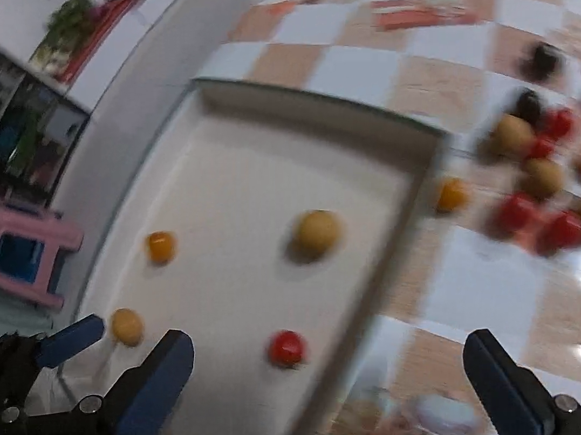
Pretend the robot grabs the small orange fruit at x=160, y=243 and brings it to the red tomato at x=286, y=352. Does the gripper carry it left or right in the frame?
A. left
B. right
Answer: B
In terms of width, is the red tomato at x=286, y=352 smaller than 40 millimetres?
A. No
B. Yes
Answer: B
Compared with the red tomato at x=286, y=352, is the small orange fruit at x=160, y=243 down or up in the picture?
A. up
B. down
Answer: A
